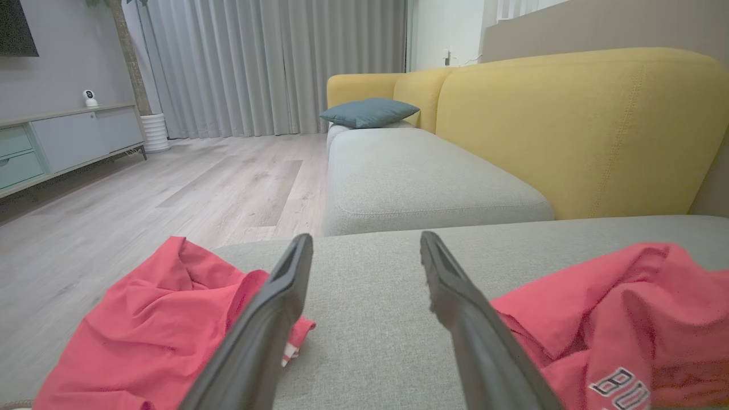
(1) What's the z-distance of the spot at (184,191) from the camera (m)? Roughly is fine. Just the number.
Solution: 1.74
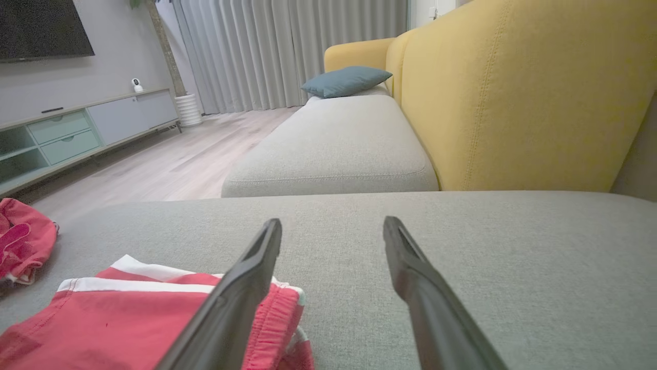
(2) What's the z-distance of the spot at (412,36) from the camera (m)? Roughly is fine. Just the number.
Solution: 1.22
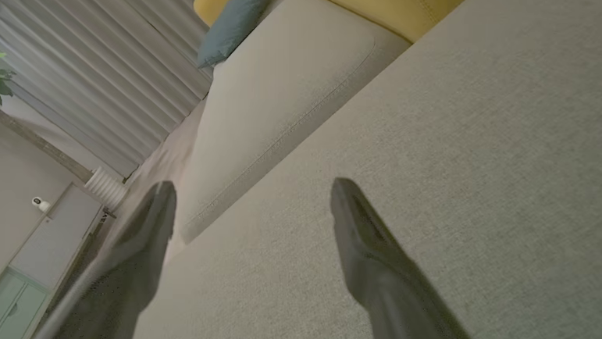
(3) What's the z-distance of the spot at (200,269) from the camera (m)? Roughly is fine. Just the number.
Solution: 0.44
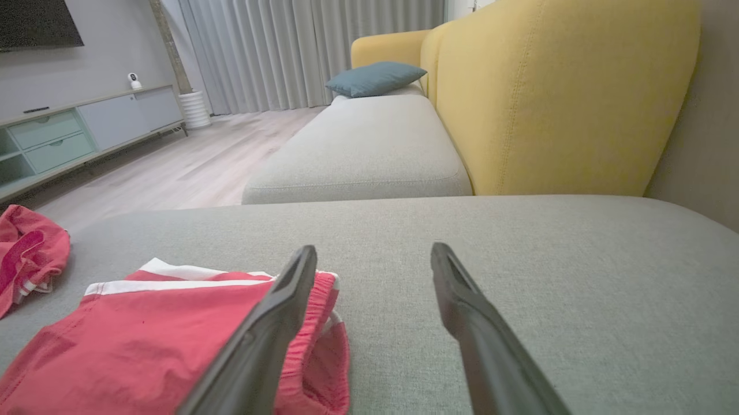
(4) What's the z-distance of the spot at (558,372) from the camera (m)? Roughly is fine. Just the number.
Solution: 0.20
